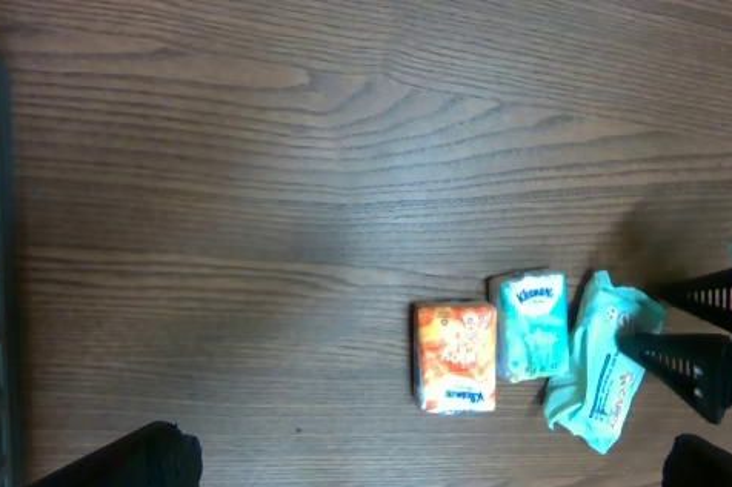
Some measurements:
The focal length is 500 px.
1. If an object sitting exactly at the photo's centre swapped places with the teal wipes pack at (588,394), which way would that object move, right or left?
Options: right | left
right
2. Suppose the picture is rotated 270 degrees clockwise. Is the teal tissue pack at (526,294) then in the bottom or top half?
Options: bottom | top
top
3. Which way should the teal tissue pack at (526,294) be pushed to move it toward the nearest side edge of the photo, right or left?
Options: right | left
right
4. If a tracker's offset is estimated x minus true x (rightward positive), and it put the estimate on the teal wipes pack at (588,394) when the truth was the orange tissue pack at (454,327), is the offset positive or negative?
Options: negative | positive
positive
